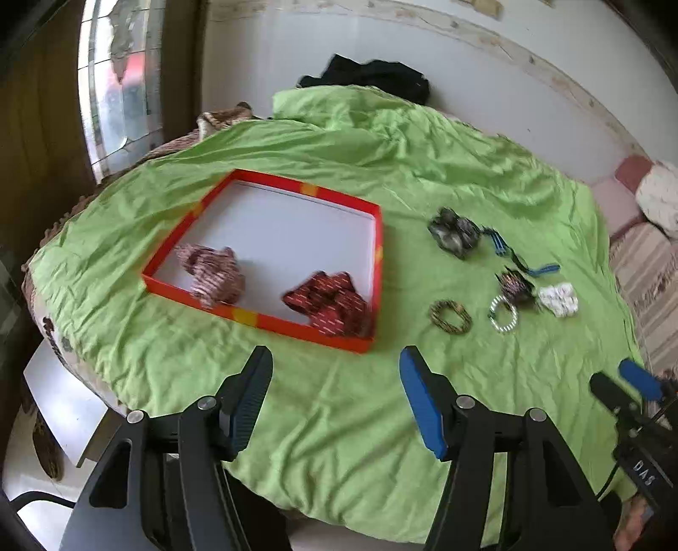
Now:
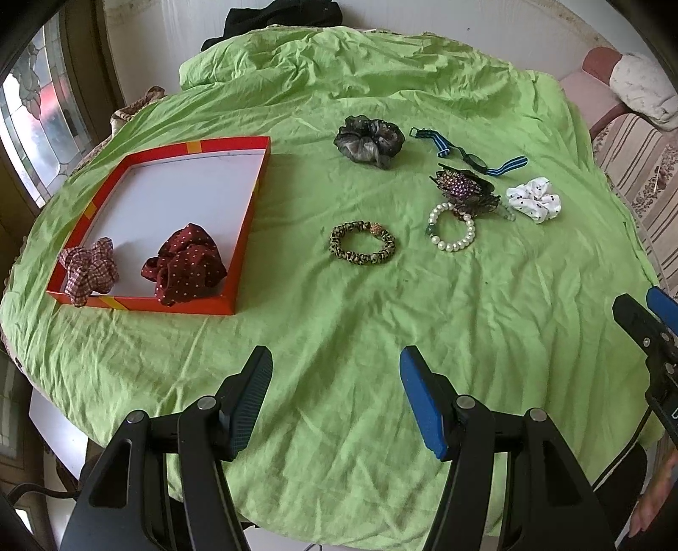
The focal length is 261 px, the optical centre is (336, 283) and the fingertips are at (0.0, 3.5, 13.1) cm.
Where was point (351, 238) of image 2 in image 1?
[444, 312]
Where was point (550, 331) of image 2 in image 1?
[559, 396]
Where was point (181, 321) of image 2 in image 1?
[318, 350]
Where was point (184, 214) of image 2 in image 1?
[309, 253]
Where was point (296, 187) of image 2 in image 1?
[400, 258]
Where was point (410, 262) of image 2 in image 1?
[479, 336]
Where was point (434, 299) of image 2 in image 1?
[492, 364]
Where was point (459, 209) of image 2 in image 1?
[509, 302]
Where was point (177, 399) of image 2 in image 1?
[323, 416]
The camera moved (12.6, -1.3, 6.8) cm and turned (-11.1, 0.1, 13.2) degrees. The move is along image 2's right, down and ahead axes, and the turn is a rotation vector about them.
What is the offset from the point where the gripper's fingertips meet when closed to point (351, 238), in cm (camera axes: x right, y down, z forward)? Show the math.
Same point in image 1: (444, 312)
Lens distortion: too large to triangulate
Estimated depth ≈ 25.7 cm
Right of the camera = (x - centre x) * depth / focal length = (351 - 336) * 25.7 / 261 = 1.5 cm
Down from the camera = (y - centre y) * depth / focal length = (238 - 283) * 25.7 / 261 = -4.4 cm
Offset = (right, down, depth) - fingertips = (1.5, -4.4, 25.7) - (0.0, 3.5, 13.1) = (1.5, -7.9, 12.6) cm
Between the fingers? no
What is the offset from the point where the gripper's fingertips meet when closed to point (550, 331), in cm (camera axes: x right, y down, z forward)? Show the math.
Same point in image 1: (559, 396)
Lens distortion: too large to triangulate
Estimated depth ≈ 20.0 cm
Right of the camera ≈ 22.3 cm
Down from the camera ≈ 5.0 cm
Offset = (right, down, depth) - fingertips = (22.3, 5.0, 20.0) - (0.0, 3.5, 13.1) = (22.3, 1.5, 6.9) cm
Between the fingers? no
